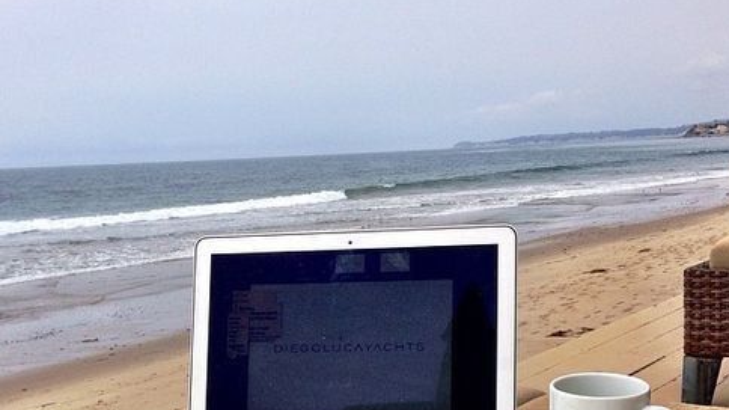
how far away is the laptop near column 339, row 389 from the camera in this shot
Round it. Use a full sentence. -> By my estimate, the laptop near column 339, row 389 is 1.4 meters from the camera.
